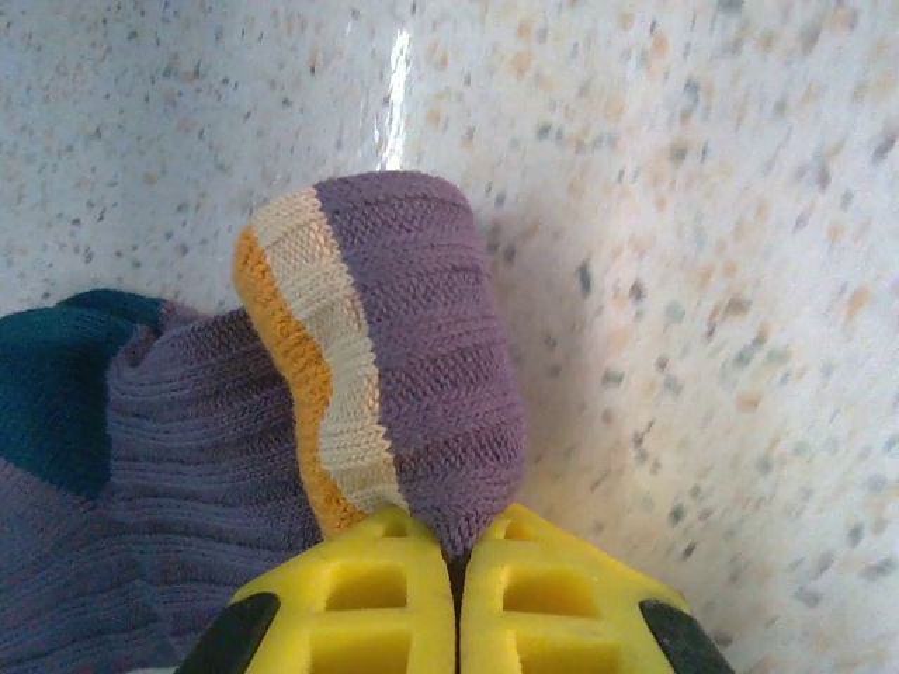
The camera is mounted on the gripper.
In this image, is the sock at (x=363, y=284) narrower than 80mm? yes
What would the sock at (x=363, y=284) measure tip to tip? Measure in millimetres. 53mm
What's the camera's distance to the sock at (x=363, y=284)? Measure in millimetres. 78mm
